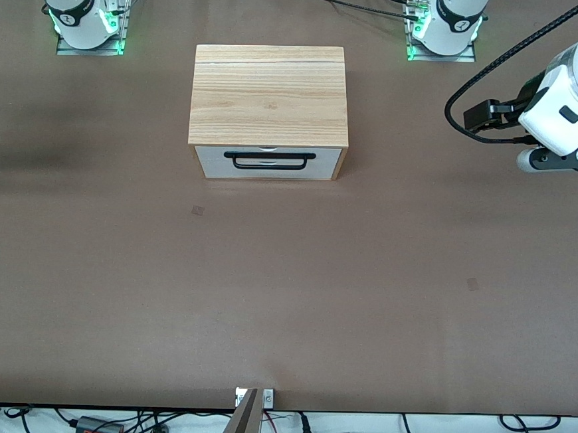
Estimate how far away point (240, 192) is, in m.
1.128
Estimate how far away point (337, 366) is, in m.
0.991
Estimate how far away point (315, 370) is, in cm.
98.9
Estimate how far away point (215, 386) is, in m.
0.977
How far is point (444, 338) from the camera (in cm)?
100.3
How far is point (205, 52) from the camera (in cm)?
101.0
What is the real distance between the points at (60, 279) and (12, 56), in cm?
69.3
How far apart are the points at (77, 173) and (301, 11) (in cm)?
80.2
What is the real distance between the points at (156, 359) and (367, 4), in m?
1.166
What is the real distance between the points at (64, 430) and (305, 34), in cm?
118.8
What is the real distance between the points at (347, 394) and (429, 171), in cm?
59.6
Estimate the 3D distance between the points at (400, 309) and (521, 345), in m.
0.284
